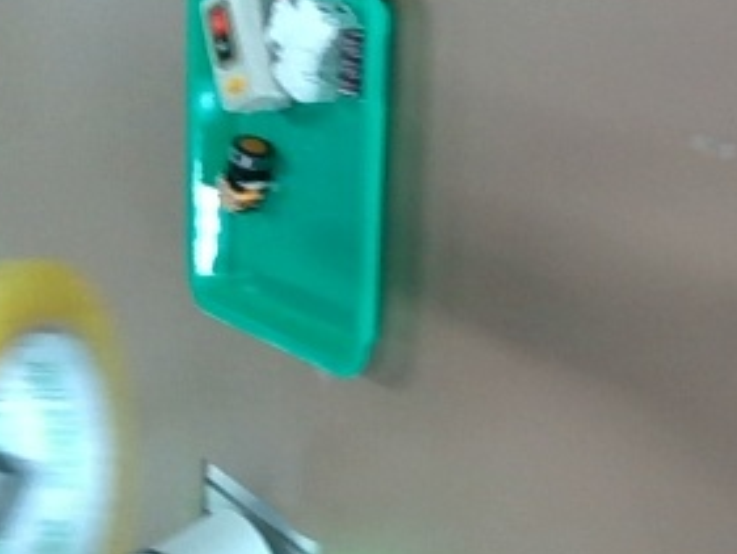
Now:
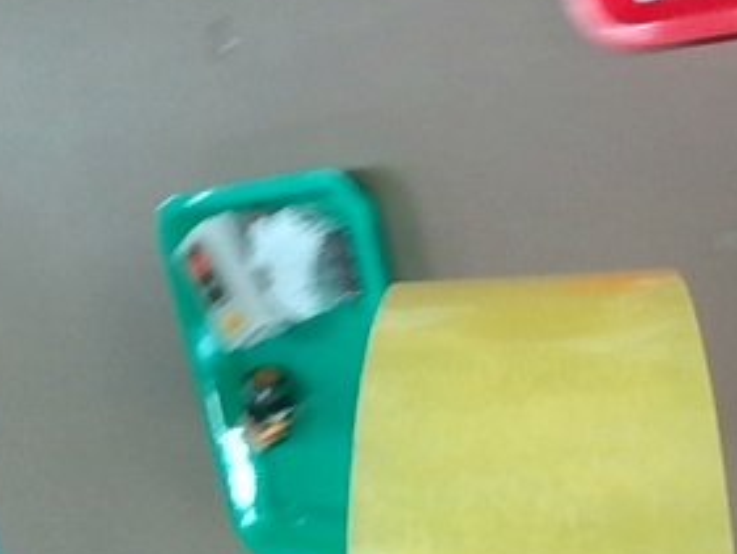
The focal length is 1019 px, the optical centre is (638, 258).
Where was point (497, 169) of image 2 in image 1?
[514, 15]
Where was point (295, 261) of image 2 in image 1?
[306, 46]
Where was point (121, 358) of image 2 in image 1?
[125, 90]
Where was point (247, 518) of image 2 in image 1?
[202, 270]
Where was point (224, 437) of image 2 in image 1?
[200, 190]
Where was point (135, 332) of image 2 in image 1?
[143, 69]
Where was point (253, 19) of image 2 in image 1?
out of view
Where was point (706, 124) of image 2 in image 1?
[712, 31]
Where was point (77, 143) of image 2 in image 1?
out of view
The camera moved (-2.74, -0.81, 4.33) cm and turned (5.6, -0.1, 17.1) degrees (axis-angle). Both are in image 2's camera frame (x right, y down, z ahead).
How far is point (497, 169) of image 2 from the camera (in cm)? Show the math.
In image 1: (514, 15)
Lens distortion: small
With the camera's turn undone = (514, 15) rotated by (-5.6, 0.1, -17.1) degrees = (467, 163)
Disparity in x = 467 - 497 = -30 px
Pixels from centre = 467 - 638 = -171 px
Depth = (focal length * move right - pixels from centre * move ahead) / disparity = (1019 * (-2.74) - (-171) * 4.33) / (-30) = (-2792.06 - (-740.43)) / (-30) = -2051.63 / (-30) = 68.4 cm
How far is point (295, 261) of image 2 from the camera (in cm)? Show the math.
In image 1: (306, 46)
Lens distortion: small
With the camera's turn undone = (306, 46) rotated by (-5.6, 0.1, -17.1) degrees = (279, 252)
Disparity in x = 279 - 295 = -16 px
Pixels from centre = 279 - 638 = -359 px
Depth = (focal length * move right - pixels from centre * move ahead) / disparity = (1019 * (-2.74) - (-359) * 4.33) / (-16) = (-2792.06 - (-1554.47)) / (-16) = -1237.59 / (-16) = 77.3 cm
